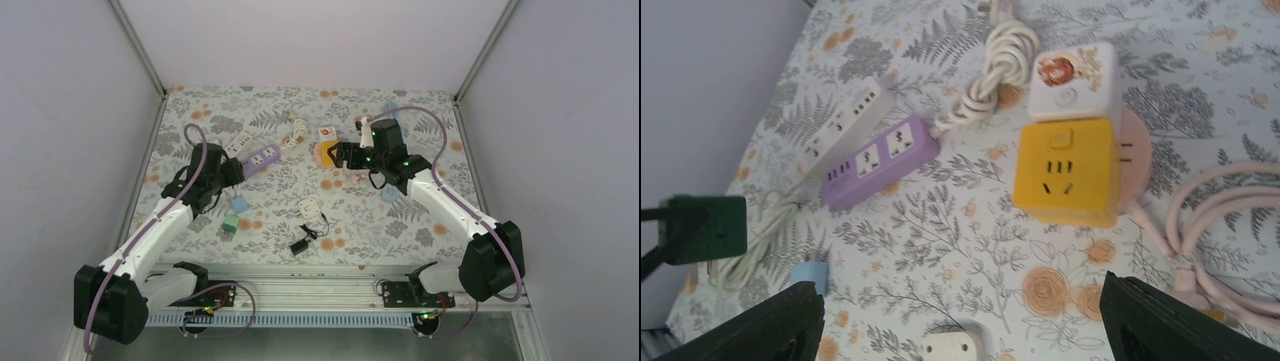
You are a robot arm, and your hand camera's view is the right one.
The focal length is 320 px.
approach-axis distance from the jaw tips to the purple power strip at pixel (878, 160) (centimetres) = 27.4
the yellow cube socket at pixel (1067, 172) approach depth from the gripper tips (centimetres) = 11.5
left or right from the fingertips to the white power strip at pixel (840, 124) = left
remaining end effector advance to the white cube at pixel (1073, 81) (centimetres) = 15.8
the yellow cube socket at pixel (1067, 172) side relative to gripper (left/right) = right
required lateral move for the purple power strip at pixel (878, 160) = left
